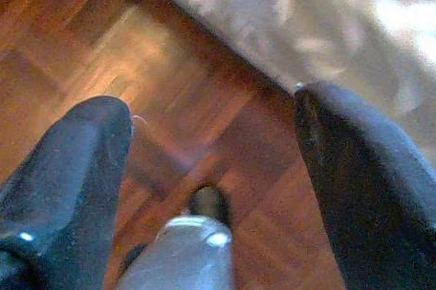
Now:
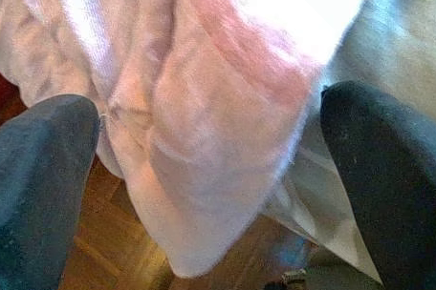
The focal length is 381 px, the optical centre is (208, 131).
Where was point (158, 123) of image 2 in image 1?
out of view
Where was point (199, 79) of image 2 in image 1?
out of view
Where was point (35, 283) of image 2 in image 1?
on the gripper
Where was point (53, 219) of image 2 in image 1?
on the gripper
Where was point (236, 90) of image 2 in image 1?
out of view
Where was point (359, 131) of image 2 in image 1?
on the gripper
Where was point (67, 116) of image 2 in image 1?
on the gripper
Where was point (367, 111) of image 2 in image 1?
on the gripper
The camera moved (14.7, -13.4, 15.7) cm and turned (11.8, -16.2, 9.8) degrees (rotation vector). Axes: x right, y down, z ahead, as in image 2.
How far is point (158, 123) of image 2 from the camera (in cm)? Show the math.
Match in image 1: out of view, so can't triangulate
Estimated depth ~ 10.5 cm
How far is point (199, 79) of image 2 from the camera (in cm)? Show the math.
Match in image 1: out of view, so can't triangulate
Estimated depth ~ 8.8 cm
